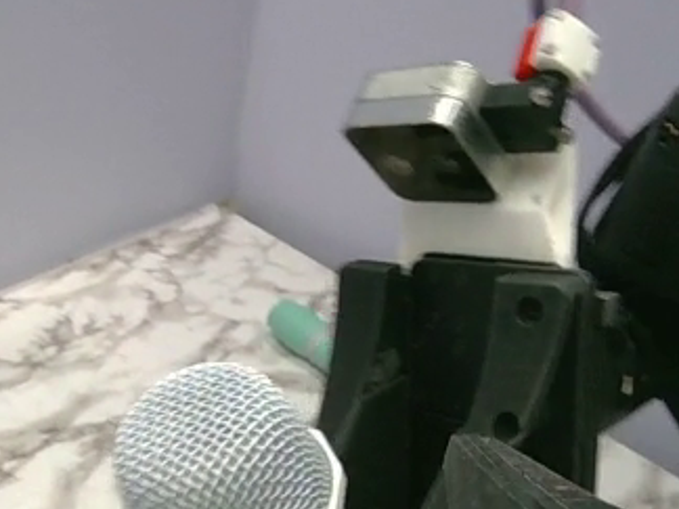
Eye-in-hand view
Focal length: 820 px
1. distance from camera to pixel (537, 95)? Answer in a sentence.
From where the picture was taken, pixel (537, 95) is about 243 mm away.
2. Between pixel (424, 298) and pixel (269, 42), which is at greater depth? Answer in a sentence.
Between pixel (424, 298) and pixel (269, 42), the one lying at greater depth is pixel (269, 42).
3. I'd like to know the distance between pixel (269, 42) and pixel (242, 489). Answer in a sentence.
The estimated distance from pixel (242, 489) to pixel (269, 42) is 915 mm.
